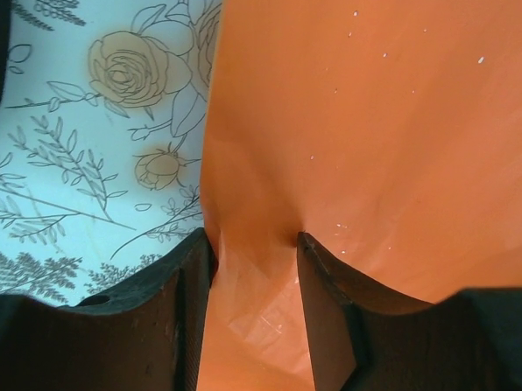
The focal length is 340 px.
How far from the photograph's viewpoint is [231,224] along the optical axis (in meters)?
0.15

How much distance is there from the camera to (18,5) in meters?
0.10

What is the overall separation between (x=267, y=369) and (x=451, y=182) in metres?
0.15

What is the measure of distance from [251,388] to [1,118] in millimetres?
205

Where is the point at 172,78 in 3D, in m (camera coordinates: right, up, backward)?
(-0.031, 0.042, -0.120)

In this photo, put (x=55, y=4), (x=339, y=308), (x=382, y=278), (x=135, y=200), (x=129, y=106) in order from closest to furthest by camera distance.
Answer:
(x=339, y=308)
(x=55, y=4)
(x=129, y=106)
(x=135, y=200)
(x=382, y=278)

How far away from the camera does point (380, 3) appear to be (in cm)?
11.5

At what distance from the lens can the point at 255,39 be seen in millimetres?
116

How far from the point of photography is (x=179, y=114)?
0.419ft

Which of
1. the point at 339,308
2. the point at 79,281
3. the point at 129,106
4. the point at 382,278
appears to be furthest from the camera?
the point at 382,278

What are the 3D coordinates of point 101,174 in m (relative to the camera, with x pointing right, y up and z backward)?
(-0.065, 0.009, -0.137)

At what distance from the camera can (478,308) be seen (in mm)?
35

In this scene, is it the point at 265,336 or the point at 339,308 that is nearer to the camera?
the point at 339,308

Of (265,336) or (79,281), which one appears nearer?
(79,281)

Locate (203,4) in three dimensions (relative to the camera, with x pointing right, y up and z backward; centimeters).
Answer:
(-1.8, 6.2, -10.9)

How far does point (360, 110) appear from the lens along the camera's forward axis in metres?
0.14

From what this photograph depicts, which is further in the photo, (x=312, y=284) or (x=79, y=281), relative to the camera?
(x=79, y=281)

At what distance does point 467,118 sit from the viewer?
0.472ft

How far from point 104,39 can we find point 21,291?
13.3 cm

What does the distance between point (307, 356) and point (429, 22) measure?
18.5 cm

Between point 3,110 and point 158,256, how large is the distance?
0.287ft

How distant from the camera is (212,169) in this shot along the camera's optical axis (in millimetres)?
141

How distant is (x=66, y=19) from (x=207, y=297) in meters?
0.11
